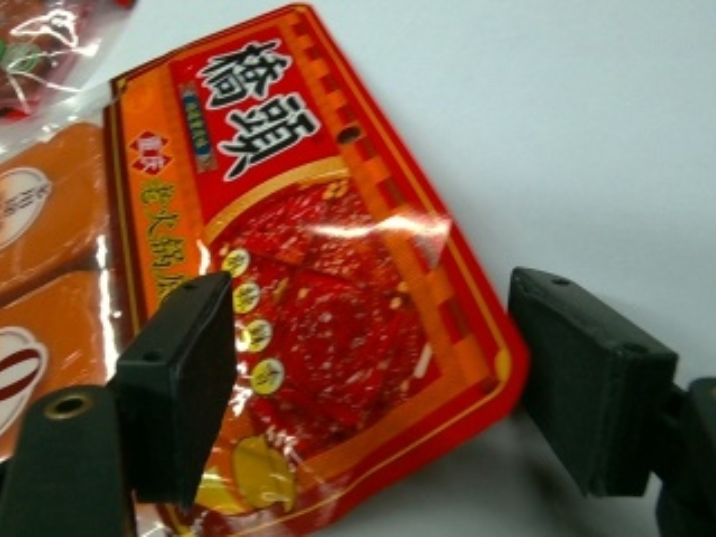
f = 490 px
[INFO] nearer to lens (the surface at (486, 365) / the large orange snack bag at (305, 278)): The surface at (486, 365).
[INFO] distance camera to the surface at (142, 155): 15.8 centimetres.
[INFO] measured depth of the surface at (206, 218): 14.0 centimetres.
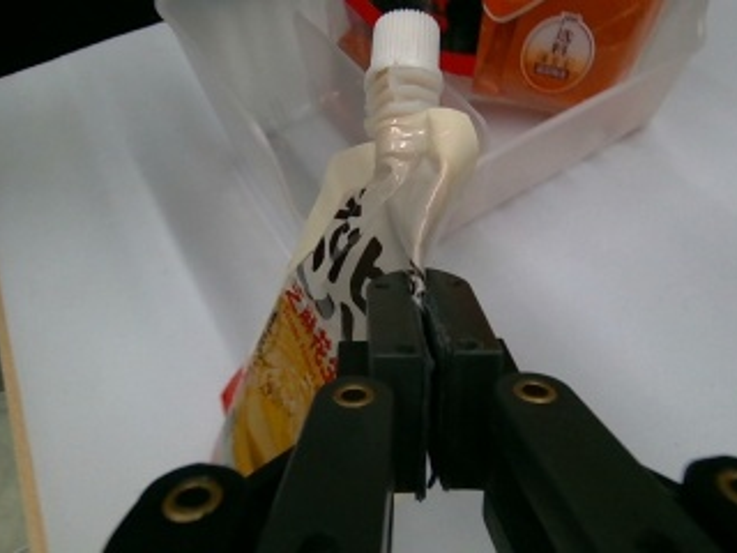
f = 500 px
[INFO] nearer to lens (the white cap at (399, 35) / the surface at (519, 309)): The white cap at (399, 35).
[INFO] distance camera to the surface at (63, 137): 31.2 centimetres.
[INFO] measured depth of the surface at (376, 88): 13.9 centimetres.
